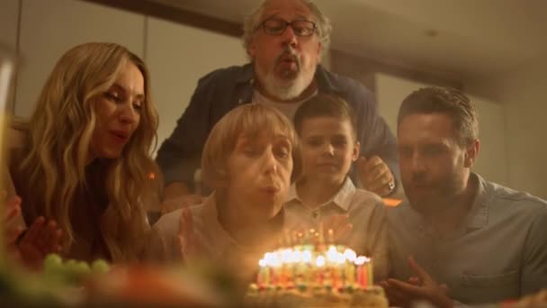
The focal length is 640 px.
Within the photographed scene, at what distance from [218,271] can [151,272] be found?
60 millimetres

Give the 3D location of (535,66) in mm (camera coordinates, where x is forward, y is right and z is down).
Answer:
(1642, 678, -227)

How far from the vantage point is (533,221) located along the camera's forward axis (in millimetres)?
1492

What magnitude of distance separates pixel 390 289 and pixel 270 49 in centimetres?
62

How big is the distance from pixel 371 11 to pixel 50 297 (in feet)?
4.44

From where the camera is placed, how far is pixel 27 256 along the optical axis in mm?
1145

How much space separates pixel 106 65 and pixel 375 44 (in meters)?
0.68

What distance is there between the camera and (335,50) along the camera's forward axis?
62.2 inches

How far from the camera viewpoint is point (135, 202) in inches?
52.7

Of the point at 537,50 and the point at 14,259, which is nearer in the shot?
the point at 14,259

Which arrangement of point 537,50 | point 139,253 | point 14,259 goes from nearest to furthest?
1. point 14,259
2. point 139,253
3. point 537,50

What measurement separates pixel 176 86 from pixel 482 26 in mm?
836

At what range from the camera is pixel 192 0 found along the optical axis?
1508mm

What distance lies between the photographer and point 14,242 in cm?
114

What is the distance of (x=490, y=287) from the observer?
4.63ft

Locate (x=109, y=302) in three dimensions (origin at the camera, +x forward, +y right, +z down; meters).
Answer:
(0.37, -0.09, 0.09)

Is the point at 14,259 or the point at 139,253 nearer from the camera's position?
the point at 14,259

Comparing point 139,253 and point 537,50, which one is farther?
point 537,50

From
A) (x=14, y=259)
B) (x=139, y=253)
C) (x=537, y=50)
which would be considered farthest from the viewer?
(x=537, y=50)

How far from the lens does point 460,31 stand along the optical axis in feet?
5.54

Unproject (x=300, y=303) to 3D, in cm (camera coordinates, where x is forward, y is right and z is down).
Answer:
(98, 4, 23)

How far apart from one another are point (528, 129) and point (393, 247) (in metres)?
0.49

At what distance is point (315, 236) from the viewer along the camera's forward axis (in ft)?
4.57
